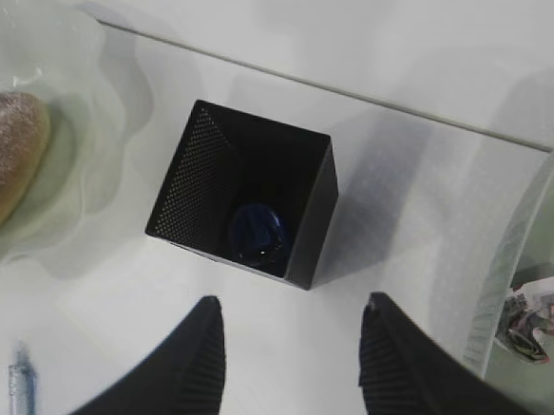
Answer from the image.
To grasp the grey pen, the jaws have to slide left.
The grey pen lies at roughly 32.0 cm from the camera.
Aiming the end effector at the grey pen requires, in the camera image, a move down.
